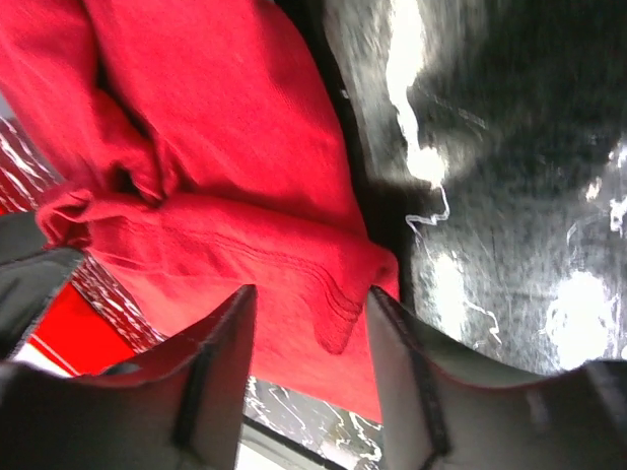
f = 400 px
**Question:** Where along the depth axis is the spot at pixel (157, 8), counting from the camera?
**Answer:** The spot at pixel (157, 8) appears at a camera distance of 5.2 inches.

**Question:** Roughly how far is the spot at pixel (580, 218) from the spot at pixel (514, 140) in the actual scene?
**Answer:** The direct distance between the spot at pixel (580, 218) and the spot at pixel (514, 140) works out to 1.2 inches.

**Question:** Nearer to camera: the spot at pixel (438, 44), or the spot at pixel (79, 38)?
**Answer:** For the spot at pixel (438, 44) versus the spot at pixel (79, 38), closer to the camera is the spot at pixel (438, 44).

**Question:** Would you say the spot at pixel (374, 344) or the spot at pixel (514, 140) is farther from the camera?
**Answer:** Checking the spot at pixel (374, 344) against the spot at pixel (514, 140), the farther from the camera turns out to be the spot at pixel (374, 344).

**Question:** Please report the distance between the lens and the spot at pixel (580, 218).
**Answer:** The spot at pixel (580, 218) is at a depth of 4.5 inches.

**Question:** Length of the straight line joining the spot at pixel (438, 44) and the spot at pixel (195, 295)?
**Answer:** The spot at pixel (438, 44) and the spot at pixel (195, 295) are 7.8 inches apart.

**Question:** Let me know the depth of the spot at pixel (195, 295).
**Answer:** In camera coordinates, the spot at pixel (195, 295) has a depth of 9.6 inches.

